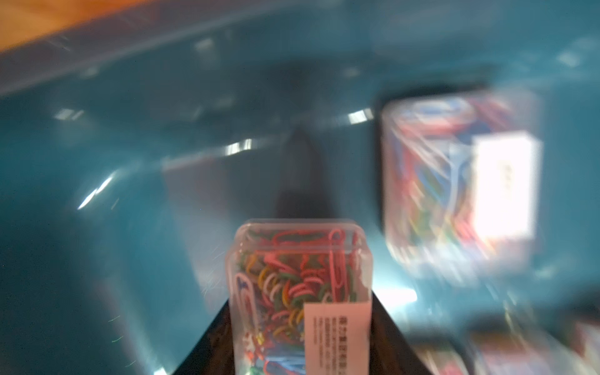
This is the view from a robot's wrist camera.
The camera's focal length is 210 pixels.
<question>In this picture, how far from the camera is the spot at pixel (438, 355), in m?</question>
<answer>0.118 meters.</answer>
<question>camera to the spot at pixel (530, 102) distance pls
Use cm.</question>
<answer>9.6 centimeters.</answer>
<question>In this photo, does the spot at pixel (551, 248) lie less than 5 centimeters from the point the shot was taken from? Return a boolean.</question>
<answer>False</answer>
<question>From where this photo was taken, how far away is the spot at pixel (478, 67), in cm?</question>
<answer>9.5 centimeters.</answer>
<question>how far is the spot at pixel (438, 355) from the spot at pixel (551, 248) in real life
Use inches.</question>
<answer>3.2 inches.</answer>
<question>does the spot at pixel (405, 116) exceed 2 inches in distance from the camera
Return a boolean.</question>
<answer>True</answer>
